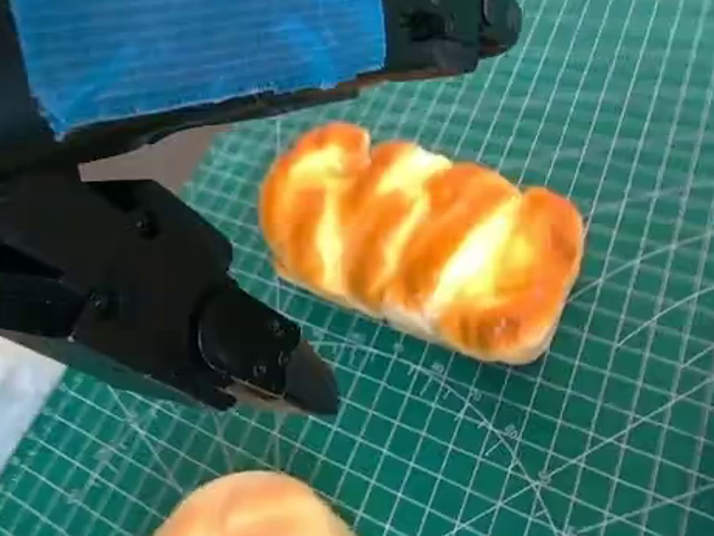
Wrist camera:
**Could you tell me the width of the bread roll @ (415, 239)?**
5.2 cm

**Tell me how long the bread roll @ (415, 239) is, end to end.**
10.0 cm

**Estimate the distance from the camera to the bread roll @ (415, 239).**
17.4 cm

